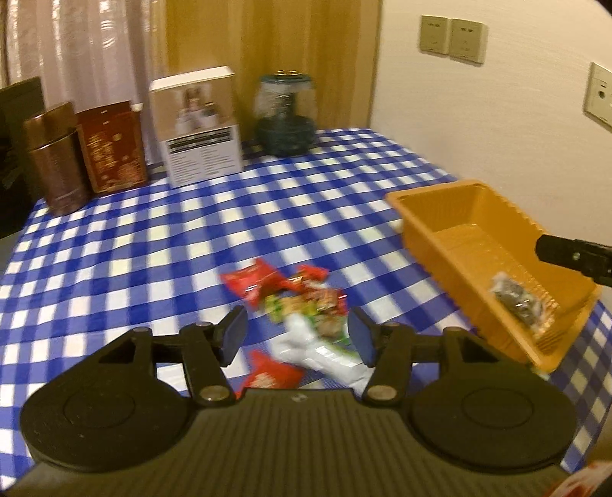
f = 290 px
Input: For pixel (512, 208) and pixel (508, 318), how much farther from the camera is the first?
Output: 14 cm
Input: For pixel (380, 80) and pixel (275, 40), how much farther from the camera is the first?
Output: 14 cm
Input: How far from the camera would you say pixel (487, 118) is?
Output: 41 cm
